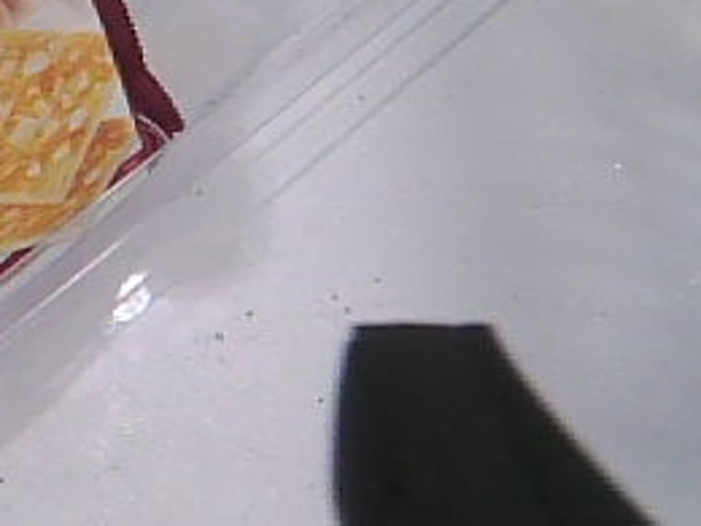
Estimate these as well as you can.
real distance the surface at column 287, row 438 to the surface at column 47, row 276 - 9.2 cm.
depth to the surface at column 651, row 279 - 43.7 cm.
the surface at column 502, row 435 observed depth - 10.0 cm.
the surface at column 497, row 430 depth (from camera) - 10.1 cm.
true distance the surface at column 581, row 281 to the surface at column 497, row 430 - 33.9 cm.
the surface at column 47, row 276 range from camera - 41.8 cm.
